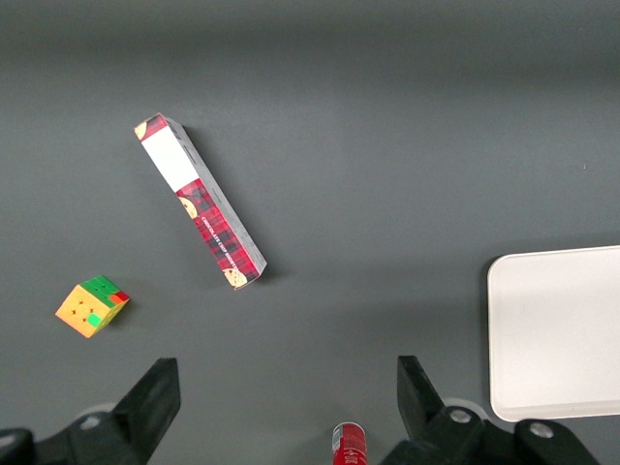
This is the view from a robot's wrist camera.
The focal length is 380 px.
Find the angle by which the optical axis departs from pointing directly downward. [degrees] 7
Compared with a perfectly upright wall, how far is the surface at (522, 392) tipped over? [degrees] 89
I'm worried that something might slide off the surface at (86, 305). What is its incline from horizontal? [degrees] 5
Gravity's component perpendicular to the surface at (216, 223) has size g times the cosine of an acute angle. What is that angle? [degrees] 2
